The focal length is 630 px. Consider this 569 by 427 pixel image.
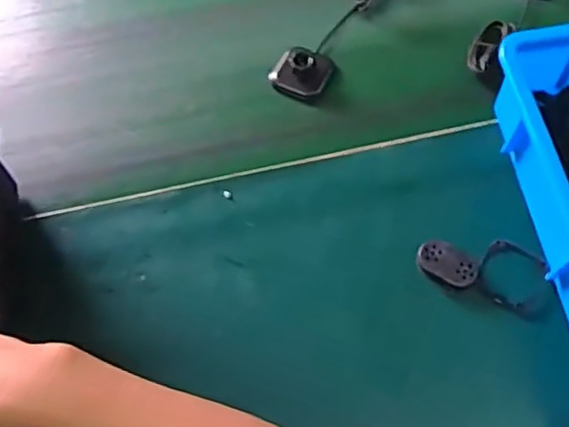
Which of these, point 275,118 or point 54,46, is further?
point 54,46

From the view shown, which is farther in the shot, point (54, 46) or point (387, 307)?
point (54, 46)

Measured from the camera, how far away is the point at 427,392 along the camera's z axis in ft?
1.820

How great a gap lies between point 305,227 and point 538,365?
0.781 ft

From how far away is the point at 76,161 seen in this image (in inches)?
25.53

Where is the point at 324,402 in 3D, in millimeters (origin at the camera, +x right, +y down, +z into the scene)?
(36, 167, 561)

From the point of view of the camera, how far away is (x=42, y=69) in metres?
0.740

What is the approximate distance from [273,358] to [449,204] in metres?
0.215

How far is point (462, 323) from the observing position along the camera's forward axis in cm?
55.7

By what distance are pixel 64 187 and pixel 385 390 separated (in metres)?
0.366

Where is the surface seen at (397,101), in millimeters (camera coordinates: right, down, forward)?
(120, -119, 663)

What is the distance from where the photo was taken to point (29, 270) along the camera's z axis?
0.587 metres

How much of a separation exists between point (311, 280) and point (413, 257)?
95mm

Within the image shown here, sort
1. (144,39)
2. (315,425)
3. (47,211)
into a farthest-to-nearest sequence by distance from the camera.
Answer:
(144,39)
(47,211)
(315,425)

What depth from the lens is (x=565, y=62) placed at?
23.35 inches

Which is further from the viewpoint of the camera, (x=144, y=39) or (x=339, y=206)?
(x=144, y=39)

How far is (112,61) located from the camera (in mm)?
729

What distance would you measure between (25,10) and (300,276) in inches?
18.87

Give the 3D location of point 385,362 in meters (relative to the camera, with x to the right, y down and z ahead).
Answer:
(0.090, 0.132, 0.561)

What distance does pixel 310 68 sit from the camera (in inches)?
25.94

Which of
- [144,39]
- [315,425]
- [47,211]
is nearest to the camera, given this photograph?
[315,425]

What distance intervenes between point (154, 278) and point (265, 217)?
0.116 meters

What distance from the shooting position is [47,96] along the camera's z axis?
0.721m
